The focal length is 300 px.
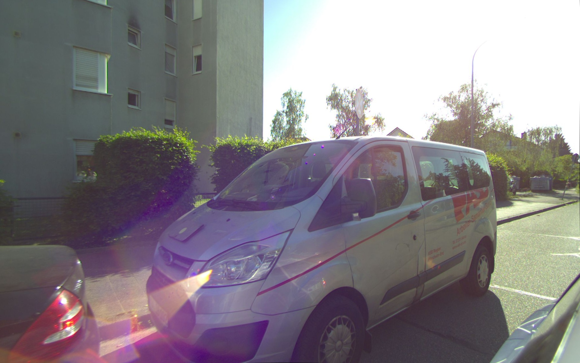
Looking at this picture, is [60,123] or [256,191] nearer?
[256,191]

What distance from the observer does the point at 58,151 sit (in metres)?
8.93

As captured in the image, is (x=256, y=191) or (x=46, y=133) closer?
(x=256, y=191)

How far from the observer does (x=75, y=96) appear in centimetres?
915

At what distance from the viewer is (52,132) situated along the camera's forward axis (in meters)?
8.83

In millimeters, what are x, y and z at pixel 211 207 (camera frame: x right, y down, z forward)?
(-713, 271, 2879)

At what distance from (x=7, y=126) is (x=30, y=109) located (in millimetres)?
717

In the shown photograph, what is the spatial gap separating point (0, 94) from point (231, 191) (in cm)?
876

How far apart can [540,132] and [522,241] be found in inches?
1416

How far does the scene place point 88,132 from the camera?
937 centimetres

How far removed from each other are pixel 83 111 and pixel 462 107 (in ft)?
127

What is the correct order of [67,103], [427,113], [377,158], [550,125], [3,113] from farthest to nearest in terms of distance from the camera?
[427,113]
[550,125]
[67,103]
[3,113]
[377,158]

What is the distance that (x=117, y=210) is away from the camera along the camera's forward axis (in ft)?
19.2

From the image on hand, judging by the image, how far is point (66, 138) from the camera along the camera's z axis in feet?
29.7

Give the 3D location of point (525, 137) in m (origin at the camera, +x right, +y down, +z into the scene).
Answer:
(28.28, -4.64, 35.45)

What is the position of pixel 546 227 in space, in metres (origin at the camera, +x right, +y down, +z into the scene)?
(8.00, 1.46, 9.21)

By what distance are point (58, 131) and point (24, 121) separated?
0.79m

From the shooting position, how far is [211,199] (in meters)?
3.36

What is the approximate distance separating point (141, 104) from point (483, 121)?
121 feet

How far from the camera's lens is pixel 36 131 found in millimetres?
8620

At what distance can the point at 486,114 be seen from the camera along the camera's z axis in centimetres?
3621

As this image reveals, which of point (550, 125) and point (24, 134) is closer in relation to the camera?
point (24, 134)

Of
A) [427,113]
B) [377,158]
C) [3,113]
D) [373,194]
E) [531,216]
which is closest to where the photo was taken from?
[377,158]
